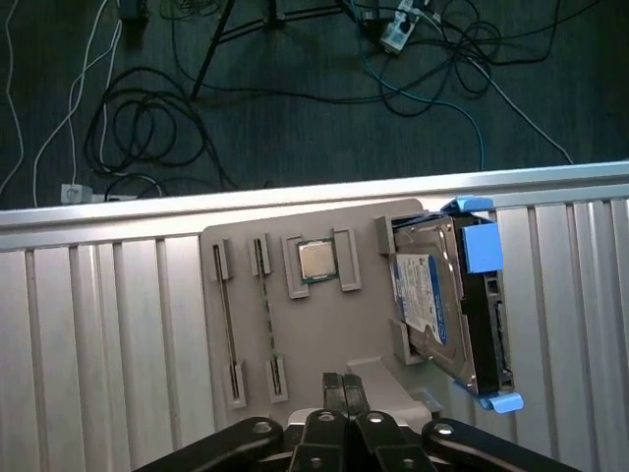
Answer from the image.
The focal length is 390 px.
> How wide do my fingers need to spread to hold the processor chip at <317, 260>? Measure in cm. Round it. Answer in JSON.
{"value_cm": 3}
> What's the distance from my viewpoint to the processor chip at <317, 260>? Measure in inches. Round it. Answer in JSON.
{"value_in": 14}
